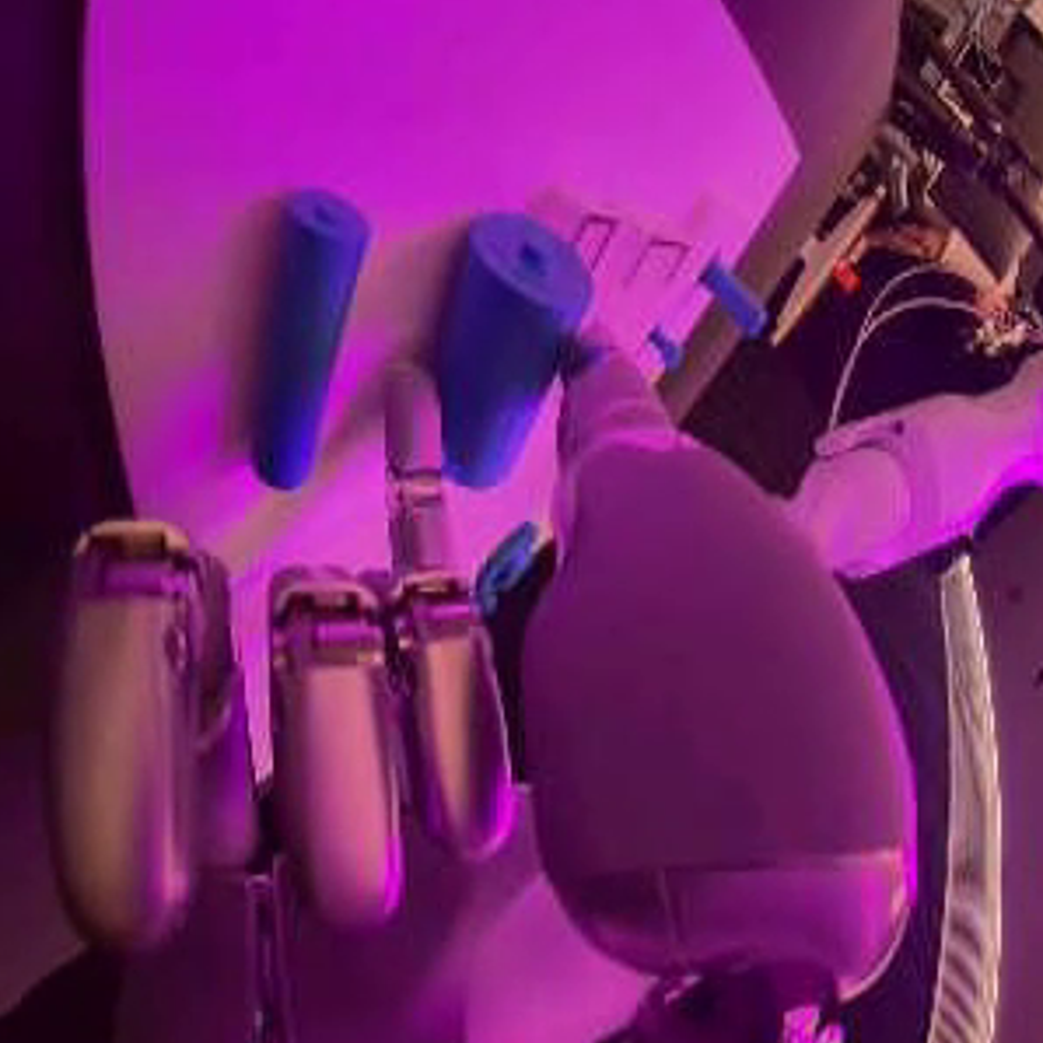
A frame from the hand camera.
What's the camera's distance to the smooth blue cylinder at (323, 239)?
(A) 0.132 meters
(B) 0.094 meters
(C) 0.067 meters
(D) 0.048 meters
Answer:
C
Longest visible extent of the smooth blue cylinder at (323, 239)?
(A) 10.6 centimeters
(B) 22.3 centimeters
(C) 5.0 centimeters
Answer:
C
